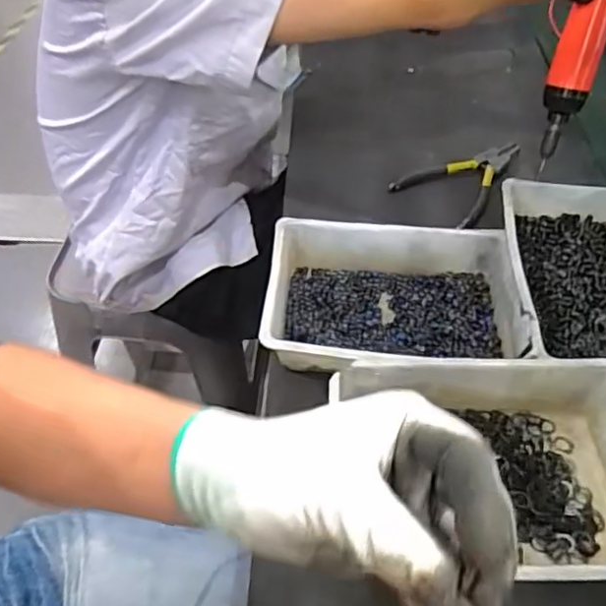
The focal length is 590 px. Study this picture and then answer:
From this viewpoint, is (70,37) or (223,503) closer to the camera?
(223,503)

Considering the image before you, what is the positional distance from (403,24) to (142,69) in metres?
0.25

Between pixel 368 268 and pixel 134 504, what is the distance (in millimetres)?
305

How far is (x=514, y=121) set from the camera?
2.434 ft

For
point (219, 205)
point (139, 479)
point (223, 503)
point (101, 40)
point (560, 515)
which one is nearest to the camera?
point (223, 503)

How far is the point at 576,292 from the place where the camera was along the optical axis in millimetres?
531

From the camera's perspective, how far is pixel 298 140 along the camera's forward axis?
27.74 inches

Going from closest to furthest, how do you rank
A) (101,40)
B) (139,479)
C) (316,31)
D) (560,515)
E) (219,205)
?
(139,479)
(560,515)
(316,31)
(101,40)
(219,205)

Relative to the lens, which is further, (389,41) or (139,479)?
(389,41)

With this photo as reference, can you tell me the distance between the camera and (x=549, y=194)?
1.882 feet

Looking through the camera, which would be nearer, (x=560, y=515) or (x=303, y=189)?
(x=560, y=515)

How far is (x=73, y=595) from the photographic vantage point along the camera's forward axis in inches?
19.33

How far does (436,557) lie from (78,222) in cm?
71.6

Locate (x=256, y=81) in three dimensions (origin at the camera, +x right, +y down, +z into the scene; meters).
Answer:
(-0.050, -0.234, 0.613)

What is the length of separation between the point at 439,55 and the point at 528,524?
66.5cm

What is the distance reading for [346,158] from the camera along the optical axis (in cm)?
67.8

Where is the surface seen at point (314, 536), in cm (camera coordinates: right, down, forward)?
(0.4, 9.3, 24.2)

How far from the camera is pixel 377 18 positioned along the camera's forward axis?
0.44 meters

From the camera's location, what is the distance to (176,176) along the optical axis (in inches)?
26.01

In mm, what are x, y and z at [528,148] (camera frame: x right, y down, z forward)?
(266, -185, 710)

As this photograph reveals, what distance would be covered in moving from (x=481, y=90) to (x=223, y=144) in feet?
1.20

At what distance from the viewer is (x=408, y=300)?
0.54 metres

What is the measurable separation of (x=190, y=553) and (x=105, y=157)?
440 mm
